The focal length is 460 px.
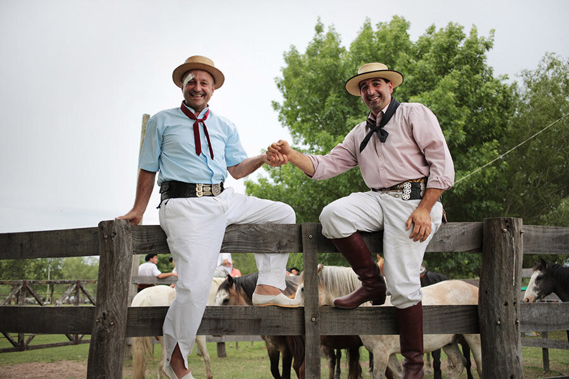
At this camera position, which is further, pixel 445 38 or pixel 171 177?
pixel 445 38

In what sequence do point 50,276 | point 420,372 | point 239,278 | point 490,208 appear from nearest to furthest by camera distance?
point 420,372
point 239,278
point 490,208
point 50,276

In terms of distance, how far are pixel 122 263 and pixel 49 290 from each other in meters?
28.7

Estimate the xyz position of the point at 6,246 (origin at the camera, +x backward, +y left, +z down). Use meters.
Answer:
(-3.43, 2.05, 0.42)

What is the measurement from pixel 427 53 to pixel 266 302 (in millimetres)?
13955

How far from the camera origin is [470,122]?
14.6 m

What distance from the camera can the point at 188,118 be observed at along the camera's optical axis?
3.44 metres

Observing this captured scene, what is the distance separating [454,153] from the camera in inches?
567

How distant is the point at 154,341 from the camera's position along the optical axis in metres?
9.05

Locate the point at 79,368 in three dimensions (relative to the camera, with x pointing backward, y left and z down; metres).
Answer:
(-7.64, 3.37, 2.95)

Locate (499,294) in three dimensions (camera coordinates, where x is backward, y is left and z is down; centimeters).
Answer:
(-306, -142, 70)

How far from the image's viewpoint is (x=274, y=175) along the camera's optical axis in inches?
690

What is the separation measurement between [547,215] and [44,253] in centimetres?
1752

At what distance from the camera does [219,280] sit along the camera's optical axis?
8047 mm

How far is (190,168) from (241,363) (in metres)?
6.78

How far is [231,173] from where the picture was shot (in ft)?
12.5

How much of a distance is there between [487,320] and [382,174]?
1188 mm

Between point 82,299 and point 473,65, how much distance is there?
1974 centimetres

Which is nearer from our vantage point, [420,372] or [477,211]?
[420,372]

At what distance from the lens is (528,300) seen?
7645 millimetres

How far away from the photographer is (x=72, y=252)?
3.23m

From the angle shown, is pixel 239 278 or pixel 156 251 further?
pixel 239 278

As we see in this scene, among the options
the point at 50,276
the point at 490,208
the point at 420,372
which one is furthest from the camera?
the point at 50,276
